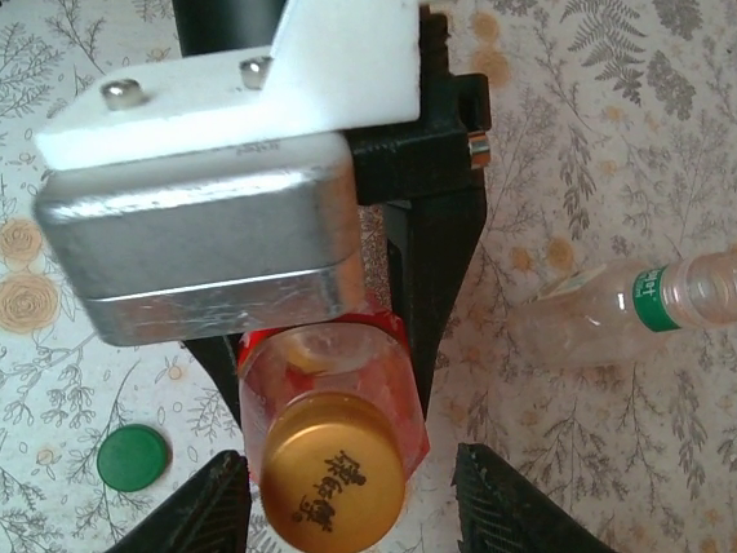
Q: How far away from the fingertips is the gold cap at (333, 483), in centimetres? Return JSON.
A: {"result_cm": 0.5}
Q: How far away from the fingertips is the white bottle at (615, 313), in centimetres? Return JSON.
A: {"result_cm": 26.7}
